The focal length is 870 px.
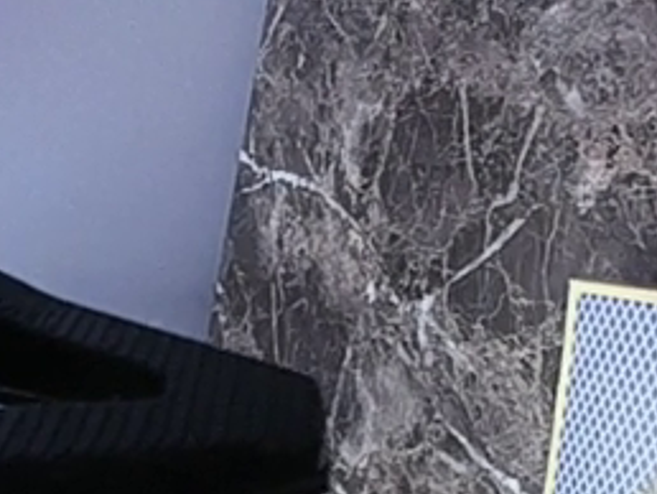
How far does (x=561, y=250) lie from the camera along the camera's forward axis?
0.800 feet

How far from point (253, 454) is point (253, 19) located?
1.555 ft

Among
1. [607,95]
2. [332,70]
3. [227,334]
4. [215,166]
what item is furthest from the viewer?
[215,166]

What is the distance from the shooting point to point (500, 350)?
268mm

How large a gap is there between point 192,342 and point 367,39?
0.971 ft

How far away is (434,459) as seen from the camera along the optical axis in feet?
0.97

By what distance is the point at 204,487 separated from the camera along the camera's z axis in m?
0.07

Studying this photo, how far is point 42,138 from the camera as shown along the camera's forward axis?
497 mm

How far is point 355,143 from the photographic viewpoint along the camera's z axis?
0.37 m

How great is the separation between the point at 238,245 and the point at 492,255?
0.25m

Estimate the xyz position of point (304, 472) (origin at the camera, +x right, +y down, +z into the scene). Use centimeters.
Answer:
(-0.2, 1.9, 7.4)

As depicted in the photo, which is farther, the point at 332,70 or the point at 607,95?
the point at 332,70

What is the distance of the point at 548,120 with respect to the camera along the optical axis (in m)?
0.25

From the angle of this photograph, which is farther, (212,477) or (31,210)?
(31,210)

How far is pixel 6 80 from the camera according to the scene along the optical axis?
47.7cm

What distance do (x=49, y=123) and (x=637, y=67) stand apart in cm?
37.0

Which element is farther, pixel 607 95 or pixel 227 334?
pixel 227 334

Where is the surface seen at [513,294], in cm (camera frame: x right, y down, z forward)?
(5.6, 1.3, 26.3)

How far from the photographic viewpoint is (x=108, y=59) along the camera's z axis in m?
0.50

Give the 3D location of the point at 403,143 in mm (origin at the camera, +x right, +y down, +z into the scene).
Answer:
(29, -39, 333)

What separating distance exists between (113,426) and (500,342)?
211mm

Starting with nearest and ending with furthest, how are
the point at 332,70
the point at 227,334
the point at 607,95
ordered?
the point at 607,95 < the point at 332,70 < the point at 227,334

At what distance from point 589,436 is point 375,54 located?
206mm
